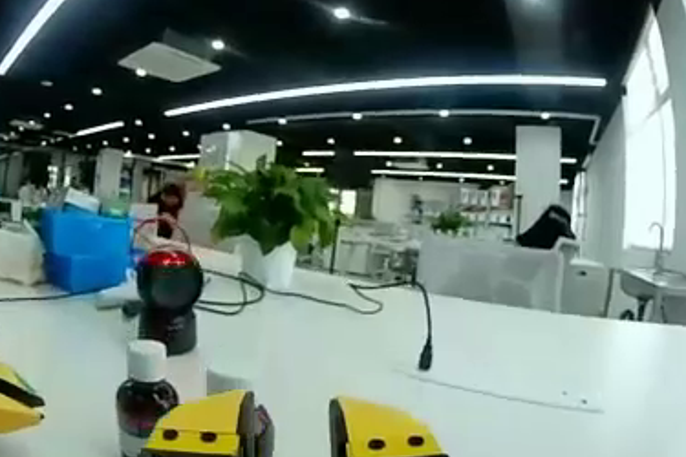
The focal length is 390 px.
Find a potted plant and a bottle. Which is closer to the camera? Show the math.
Potted plant: pixel (273, 207), depth ≈ 91.0 cm
Bottle: pixel (147, 395), depth ≈ 22.7 cm
Comparison: 22.7 < 91.0
Closer to the camera: bottle
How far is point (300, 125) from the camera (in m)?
5.162
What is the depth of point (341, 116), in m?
4.973
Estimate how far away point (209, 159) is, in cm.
491.6
